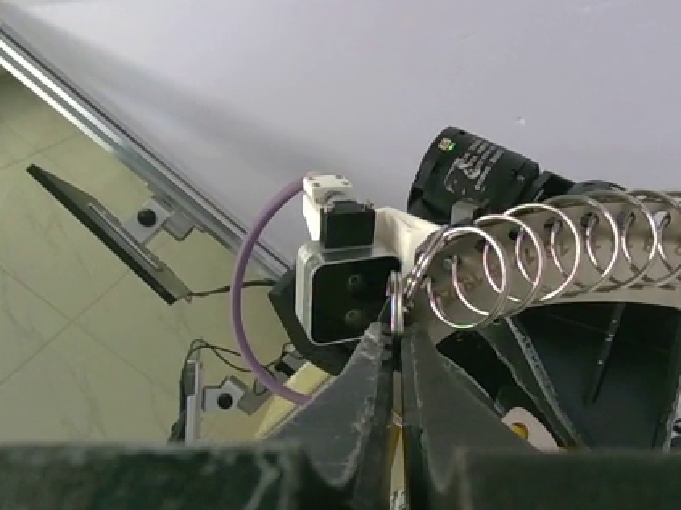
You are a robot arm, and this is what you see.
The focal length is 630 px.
How far is the point at (x=137, y=263) from me, looking through this camera? Reply in plain English.
About 773 millimetres from the camera.
Does the point at (x=448, y=256) or the point at (x=514, y=18) sit farther from the camera? Reply in plain English.
I think the point at (x=514, y=18).
depth from camera for the point at (x=108, y=329)
Reply in plain English.
Roughly 3235 millimetres.
From where this photo was taken, how far away is the point at (x=205, y=388)? Reply in plain English.
The point at (x=205, y=388) sits about 960 millimetres away.
